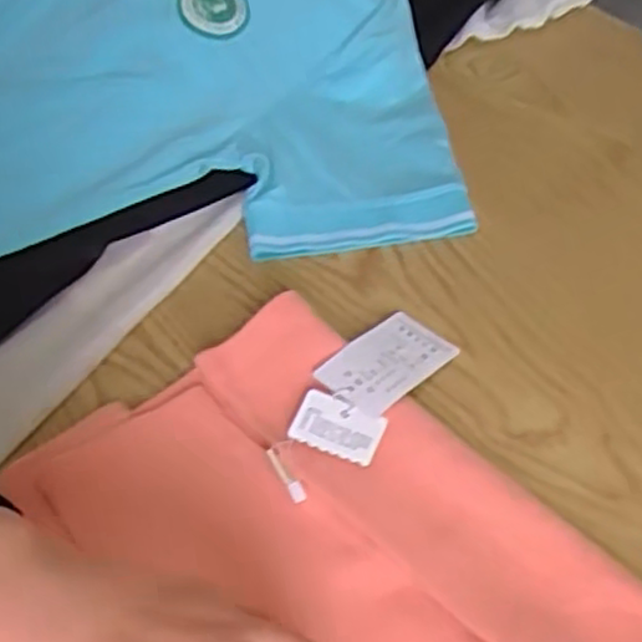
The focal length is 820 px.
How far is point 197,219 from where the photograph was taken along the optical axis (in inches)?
21.92

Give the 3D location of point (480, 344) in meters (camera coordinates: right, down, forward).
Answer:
(0.092, 0.016, 0.484)

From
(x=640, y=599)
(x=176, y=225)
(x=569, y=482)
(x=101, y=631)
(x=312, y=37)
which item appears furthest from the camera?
(x=312, y=37)

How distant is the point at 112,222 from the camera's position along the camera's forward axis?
552mm

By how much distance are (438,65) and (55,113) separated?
0.299 m

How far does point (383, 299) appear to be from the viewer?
1.660ft

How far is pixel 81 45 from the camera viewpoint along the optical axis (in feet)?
2.061

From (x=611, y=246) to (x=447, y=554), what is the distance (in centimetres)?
25.3

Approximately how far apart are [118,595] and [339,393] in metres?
0.197

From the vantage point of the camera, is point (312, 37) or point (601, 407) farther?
point (312, 37)

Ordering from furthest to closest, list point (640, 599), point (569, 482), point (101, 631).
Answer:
point (569, 482) → point (640, 599) → point (101, 631)

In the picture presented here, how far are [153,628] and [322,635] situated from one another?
11.7 centimetres

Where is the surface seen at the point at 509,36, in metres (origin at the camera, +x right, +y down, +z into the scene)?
(0.148, -0.220, 0.707)

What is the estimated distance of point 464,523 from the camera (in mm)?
384

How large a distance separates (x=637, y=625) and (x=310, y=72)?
17.59 inches

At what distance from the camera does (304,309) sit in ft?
1.554

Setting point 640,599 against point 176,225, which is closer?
point 640,599

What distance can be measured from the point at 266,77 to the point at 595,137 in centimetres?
23.7

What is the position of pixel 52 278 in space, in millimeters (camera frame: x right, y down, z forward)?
(-173, -25, 525)

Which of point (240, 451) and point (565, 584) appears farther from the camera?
point (240, 451)

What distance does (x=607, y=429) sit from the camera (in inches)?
17.10

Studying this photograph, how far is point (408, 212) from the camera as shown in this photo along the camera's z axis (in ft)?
1.832

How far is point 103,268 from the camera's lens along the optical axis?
1.739 feet
